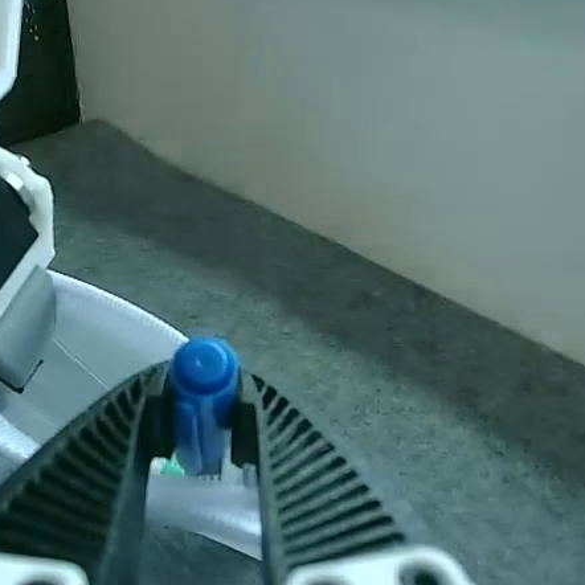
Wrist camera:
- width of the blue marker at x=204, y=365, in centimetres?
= 1.2
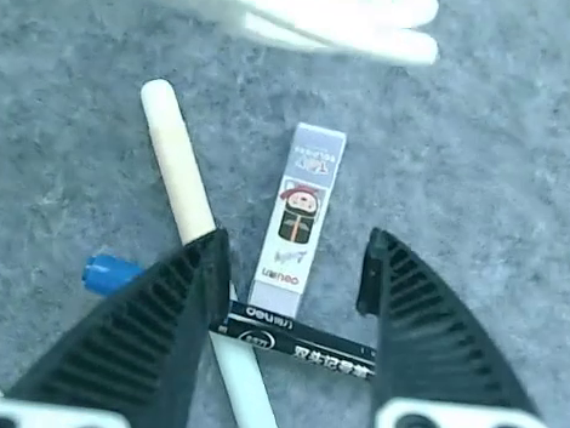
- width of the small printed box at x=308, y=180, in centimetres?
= 1.6
